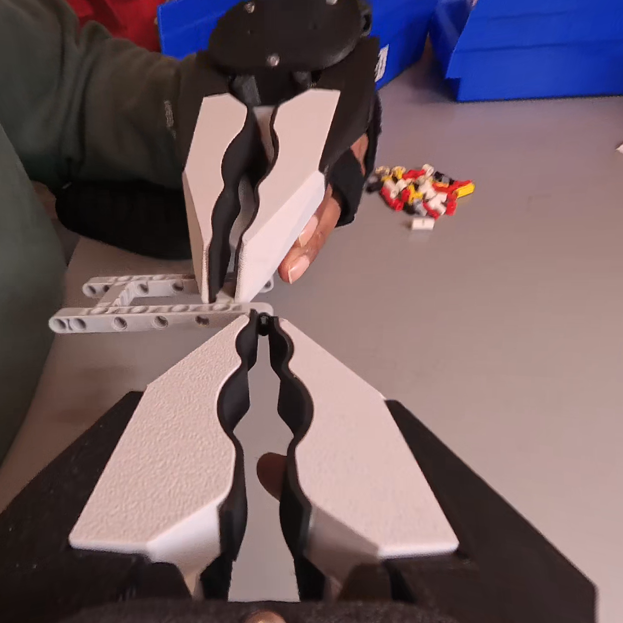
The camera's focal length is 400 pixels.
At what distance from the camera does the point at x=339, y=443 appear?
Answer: Looks like 0.081 meters.
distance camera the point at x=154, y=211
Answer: It's 0.339 meters away.
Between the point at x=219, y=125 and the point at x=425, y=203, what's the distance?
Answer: That's roughly 0.219 meters.
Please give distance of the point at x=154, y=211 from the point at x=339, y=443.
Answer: Estimated: 0.315 meters.
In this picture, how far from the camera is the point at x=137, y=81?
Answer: Roughly 0.342 meters.
